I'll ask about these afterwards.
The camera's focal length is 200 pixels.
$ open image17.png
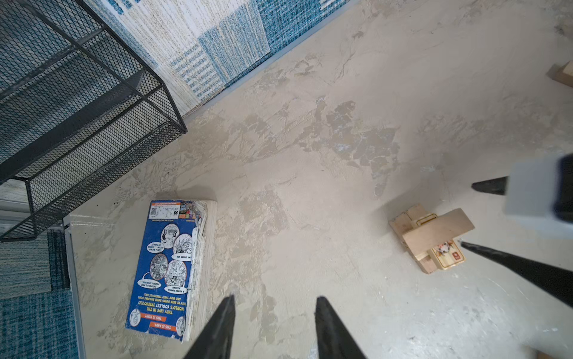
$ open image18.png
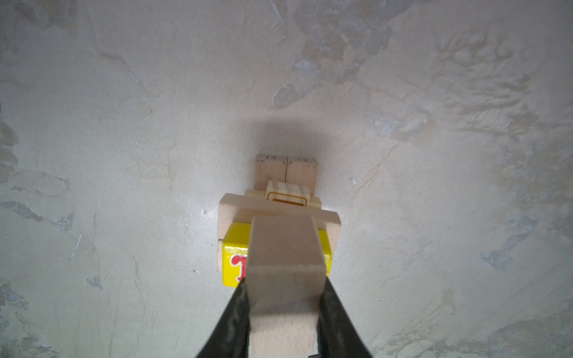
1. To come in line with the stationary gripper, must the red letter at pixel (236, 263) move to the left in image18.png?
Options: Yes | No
No
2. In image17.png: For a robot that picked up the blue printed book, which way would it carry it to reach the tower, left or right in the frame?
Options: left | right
right
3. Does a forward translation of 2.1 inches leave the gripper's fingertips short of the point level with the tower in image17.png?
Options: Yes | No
Yes
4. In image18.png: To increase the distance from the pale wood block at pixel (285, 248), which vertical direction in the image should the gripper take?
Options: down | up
down
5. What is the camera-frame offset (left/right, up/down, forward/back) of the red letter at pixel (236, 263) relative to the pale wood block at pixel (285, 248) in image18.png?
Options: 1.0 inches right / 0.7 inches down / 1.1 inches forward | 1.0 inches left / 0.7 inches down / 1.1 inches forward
1.0 inches left / 0.7 inches down / 1.1 inches forward
